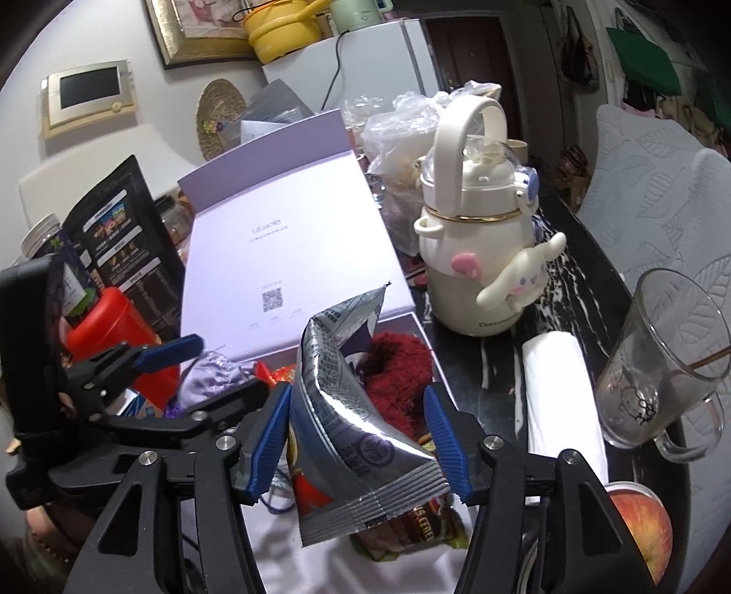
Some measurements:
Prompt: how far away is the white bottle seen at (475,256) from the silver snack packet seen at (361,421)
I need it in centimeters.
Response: 13.4 centimetres

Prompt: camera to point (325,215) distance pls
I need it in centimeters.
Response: 26.0 centimetres

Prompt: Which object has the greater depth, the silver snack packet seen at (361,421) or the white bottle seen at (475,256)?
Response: The white bottle

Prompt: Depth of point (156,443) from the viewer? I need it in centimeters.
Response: 8.9 centimetres

